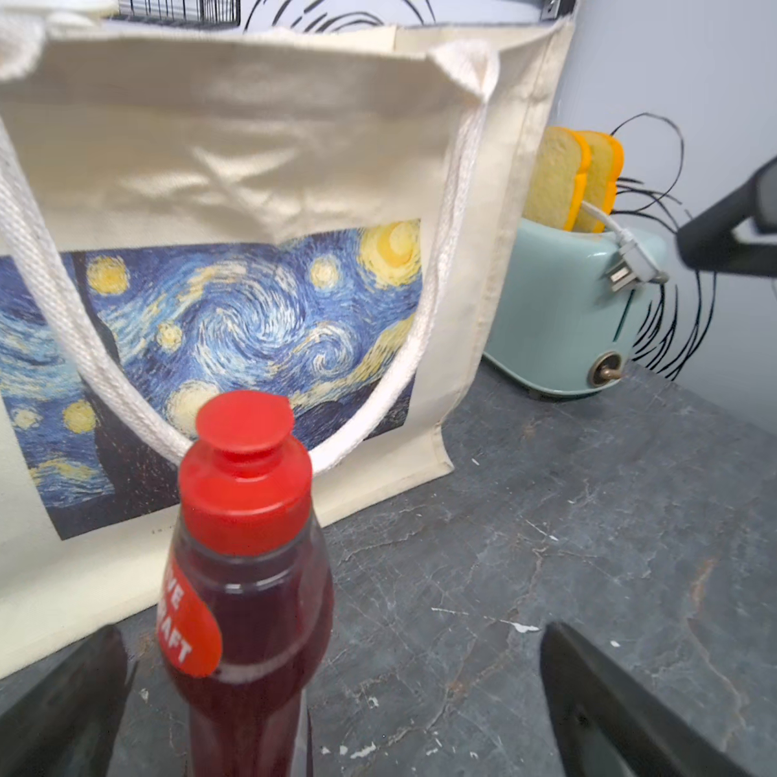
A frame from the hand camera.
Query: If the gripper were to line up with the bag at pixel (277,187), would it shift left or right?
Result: Relative to the gripper, the bag at pixel (277,187) is on the left.
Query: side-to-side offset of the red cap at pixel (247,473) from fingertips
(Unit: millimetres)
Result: The lateral offset of the red cap at pixel (247,473) from the gripper fingertips is 17 mm left.
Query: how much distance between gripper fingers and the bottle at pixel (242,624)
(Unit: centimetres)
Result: The bottle at pixel (242,624) sits 2.0 cm from the gripper's fingertips.
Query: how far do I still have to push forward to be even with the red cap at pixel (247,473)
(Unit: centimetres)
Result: The axial distance from the jaws to the red cap at pixel (247,473) is 0.8 cm.
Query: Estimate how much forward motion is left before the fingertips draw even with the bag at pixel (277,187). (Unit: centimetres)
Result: Along where the gripper points, the separation between its tips and the bag at pixel (277,187) is 15.5 cm.
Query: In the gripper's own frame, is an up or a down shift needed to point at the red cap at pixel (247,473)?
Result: For pointing at the red cap at pixel (247,473), the required vertical shift in the gripper frame is up.
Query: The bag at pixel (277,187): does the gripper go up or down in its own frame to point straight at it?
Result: For pointing at the bag at pixel (277,187), the required vertical shift in gripper coordinates is up.
